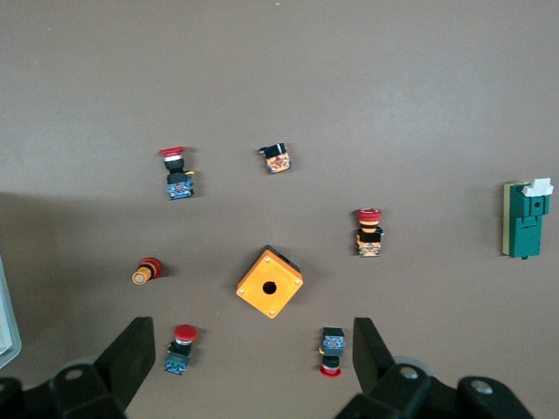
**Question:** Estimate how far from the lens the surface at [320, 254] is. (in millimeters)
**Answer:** roughly 573 mm

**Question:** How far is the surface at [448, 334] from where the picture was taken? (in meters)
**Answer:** roughly 0.606 m

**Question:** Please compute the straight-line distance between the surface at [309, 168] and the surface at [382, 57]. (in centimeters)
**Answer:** roughly 20.2 cm

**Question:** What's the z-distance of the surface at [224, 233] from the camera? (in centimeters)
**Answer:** roughly 56.3 cm

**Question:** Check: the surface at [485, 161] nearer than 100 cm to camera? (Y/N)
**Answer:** Y

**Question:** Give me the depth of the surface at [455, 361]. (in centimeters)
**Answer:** roughly 61.7 cm

